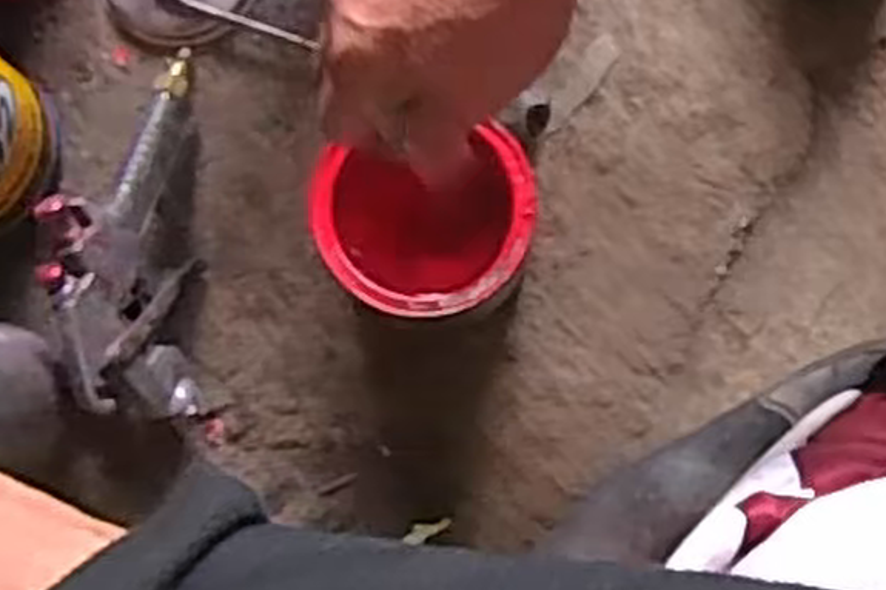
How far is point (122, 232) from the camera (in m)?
0.572
